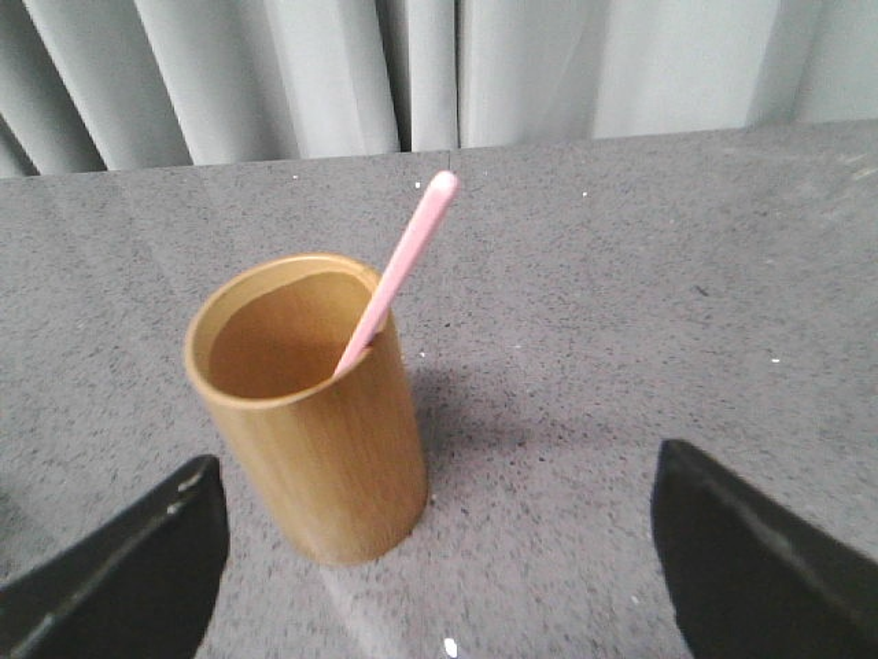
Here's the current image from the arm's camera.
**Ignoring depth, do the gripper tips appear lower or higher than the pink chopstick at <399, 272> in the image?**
Lower

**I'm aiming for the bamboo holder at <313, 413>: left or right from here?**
Left

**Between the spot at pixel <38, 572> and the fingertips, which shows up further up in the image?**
The fingertips

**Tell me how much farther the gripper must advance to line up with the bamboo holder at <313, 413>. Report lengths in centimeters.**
11.4 cm

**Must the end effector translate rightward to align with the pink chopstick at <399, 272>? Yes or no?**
No

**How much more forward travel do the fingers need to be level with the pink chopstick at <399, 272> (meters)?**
0.101 m

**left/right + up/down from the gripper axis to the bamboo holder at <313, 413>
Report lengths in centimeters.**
Left: 4.7 cm, then down: 4.7 cm

